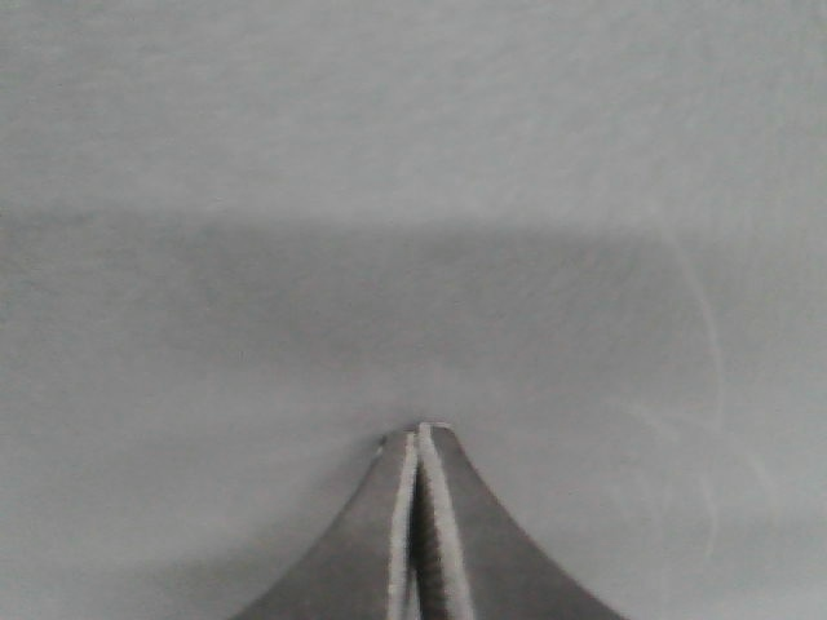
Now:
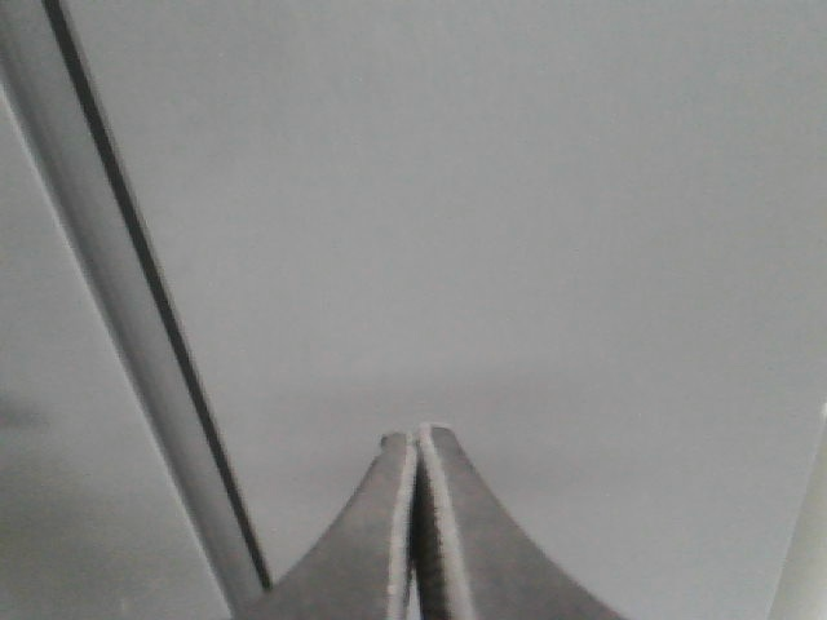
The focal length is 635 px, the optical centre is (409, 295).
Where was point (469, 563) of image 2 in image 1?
on the gripper
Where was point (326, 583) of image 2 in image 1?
on the gripper
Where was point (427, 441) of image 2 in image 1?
on the gripper
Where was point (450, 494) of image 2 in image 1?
on the gripper
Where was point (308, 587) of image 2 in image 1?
on the gripper
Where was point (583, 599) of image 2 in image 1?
on the gripper
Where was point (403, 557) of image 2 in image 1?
on the gripper
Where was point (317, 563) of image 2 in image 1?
on the gripper
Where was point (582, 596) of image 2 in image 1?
on the gripper
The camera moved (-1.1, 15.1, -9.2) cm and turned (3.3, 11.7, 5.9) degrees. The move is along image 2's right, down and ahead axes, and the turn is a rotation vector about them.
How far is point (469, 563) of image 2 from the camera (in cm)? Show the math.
In image 1: it moves with the camera, so can't triangulate
Estimated depth ≈ 7.1 cm
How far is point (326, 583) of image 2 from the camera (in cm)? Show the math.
In image 1: it moves with the camera, so can't triangulate
Estimated depth ≈ 6.8 cm
